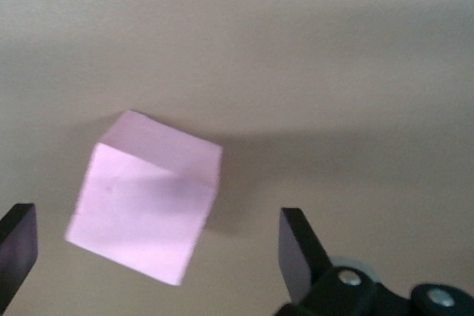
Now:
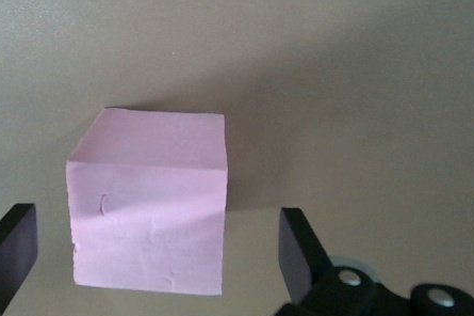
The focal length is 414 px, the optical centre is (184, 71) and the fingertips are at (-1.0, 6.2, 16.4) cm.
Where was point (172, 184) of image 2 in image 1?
[171, 186]
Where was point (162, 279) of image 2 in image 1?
[135, 258]
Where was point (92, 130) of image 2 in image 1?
[118, 124]
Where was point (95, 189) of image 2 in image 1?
[111, 171]
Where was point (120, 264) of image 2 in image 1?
[107, 235]
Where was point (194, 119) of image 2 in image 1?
[198, 142]
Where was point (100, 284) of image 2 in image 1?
[85, 246]
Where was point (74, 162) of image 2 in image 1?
[102, 144]
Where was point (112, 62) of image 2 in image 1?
[148, 76]
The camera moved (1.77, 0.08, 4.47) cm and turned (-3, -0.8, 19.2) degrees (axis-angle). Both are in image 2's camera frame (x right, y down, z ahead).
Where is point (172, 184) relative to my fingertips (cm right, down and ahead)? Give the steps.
Same point in image 1: (171, 186)
Lens distortion: small
Corrected for the turn = (171, 186) rotated by (3, 0.8, -19.2) degrees = (211, 160)
Shift in x = 211 - 172 = 39 px
Pixels from centre = 211 - 184 = 27 px
Depth = (focal length * move right - pixels from centre * move ahead) / shift = (414 * 1.77 - 27 * 4.47) / 39 = (732.78 - 120.69) / 39 = 612.09 / 39 = 15.7 cm
Right of the camera = (x - centre x) * depth / focal length = (172 - 184) * 15.7 / 414 = -0.5 cm
Down from the camera = (y - centre y) * depth / focal length = (184 - 71) * 15.7 / 414 = 4.3 cm
From the fingertips = (right, down, depth) - fingertips = (-0.5, 4.3, 15.7) - (-1.0, 6.2, 16.4) = (0.5, -1.9, -0.7) cm
Between the fingers? no
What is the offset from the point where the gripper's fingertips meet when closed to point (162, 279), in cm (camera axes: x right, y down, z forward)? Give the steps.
Same point in image 1: (135, 258)
Lens distortion: small
Corrected for the turn = (135, 258) rotated by (3, 0.8, -19.2) degrees = (201, 237)
Shift in y = 237 - 279 = -42 px
Pixels from centre = 237 - 71 = 166 px
Depth = (focal length * move down - pixels from centre * move ahead) / shift = (414 * 0.08 - 166 * 4.47) / (-42) = (33.12 - 742.02) / (-42) = -708.9 / (-42) = 16.9 cm
Right of the camera = (x - centre x) * depth / focal length = (162 - 184) * 16.9 / 414 = -0.9 cm
Down from the camera = (y - centre y) * depth / focal length = (279 - 71) * 16.9 / 414 = 8.5 cm
From the fingertips = (right, down, depth) - fingertips = (-0.9, 8.5, 16.9) - (-1.0, 6.2, 16.4) = (0.1, 2.3, 0.5) cm
Between the fingers? no
